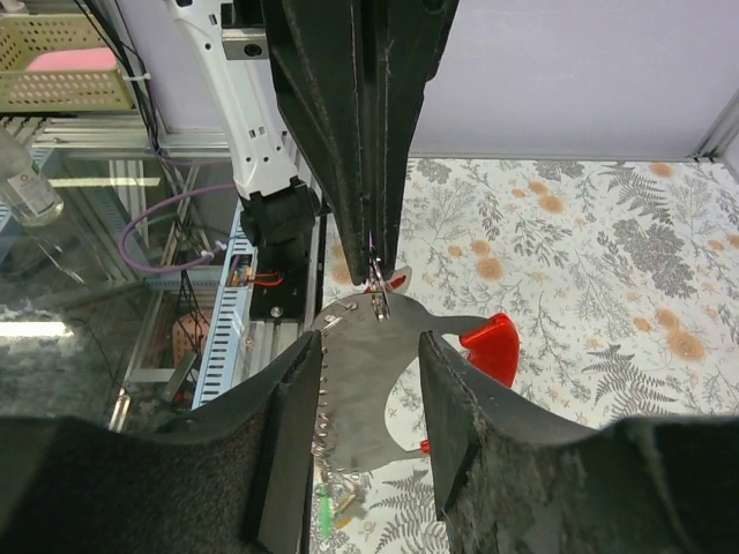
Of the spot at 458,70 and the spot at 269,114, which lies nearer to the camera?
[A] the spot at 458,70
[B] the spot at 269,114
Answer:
[B] the spot at 269,114
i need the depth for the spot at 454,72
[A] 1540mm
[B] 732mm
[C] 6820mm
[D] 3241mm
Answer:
[B] 732mm
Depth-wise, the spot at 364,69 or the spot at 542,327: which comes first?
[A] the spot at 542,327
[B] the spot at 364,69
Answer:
[B] the spot at 364,69
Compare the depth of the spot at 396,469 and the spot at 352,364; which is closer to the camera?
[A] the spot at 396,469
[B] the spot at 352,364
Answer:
[B] the spot at 352,364
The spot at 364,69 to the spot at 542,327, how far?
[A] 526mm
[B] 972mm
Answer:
[A] 526mm
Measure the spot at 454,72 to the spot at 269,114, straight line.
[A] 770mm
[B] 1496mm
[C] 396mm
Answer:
[C] 396mm
